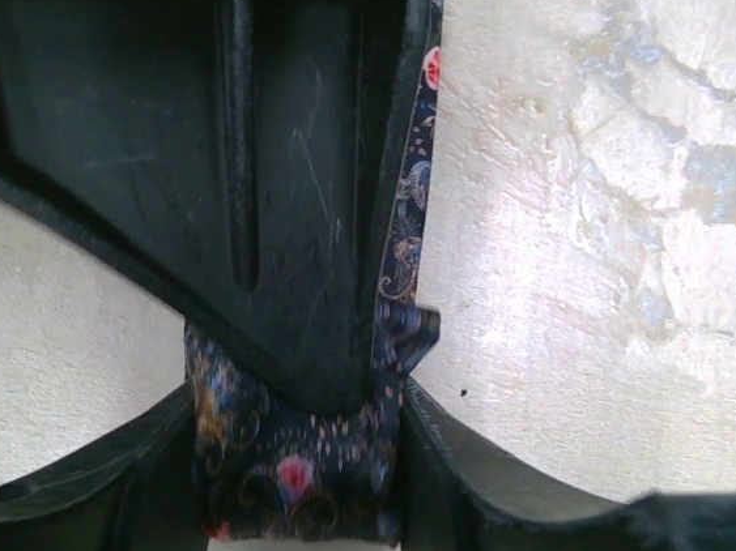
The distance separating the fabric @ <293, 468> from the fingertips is 4.2 centimeters.
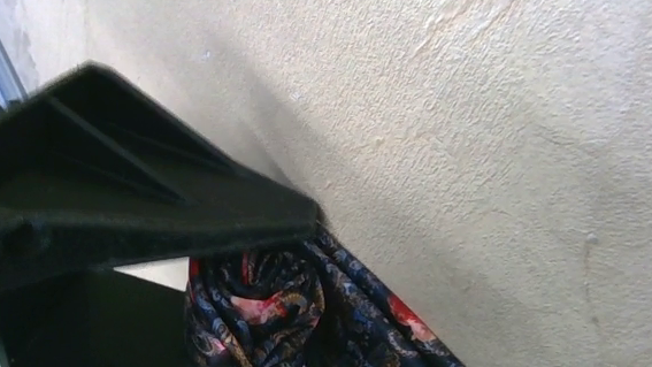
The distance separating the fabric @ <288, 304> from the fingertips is 2.0 centimeters.
